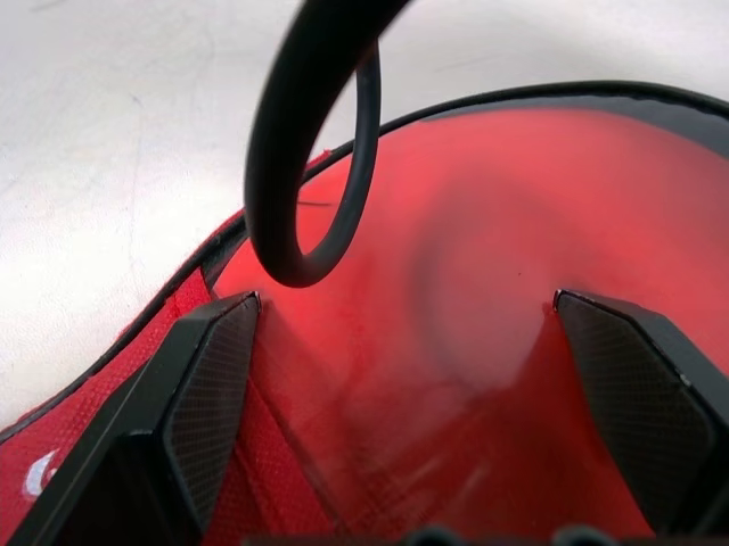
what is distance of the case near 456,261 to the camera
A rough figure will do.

108 millimeters.

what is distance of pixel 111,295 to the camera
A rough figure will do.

128 millimeters.

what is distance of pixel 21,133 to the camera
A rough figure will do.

164 millimeters.

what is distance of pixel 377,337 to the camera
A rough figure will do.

103 millimeters.

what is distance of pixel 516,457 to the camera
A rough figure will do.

85 millimeters.

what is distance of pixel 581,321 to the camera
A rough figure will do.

89 millimeters.

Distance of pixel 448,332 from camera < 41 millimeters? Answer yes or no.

No.

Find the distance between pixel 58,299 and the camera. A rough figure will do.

127 millimeters.

